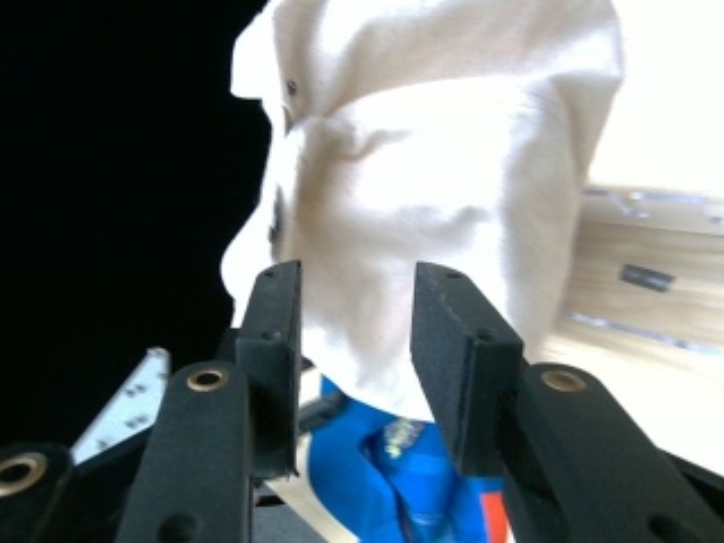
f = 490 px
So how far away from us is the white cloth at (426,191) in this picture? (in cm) Roughly 16.8 centimeters.
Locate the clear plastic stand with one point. I'd need a view that shows the clear plastic stand, and this one doesn't.
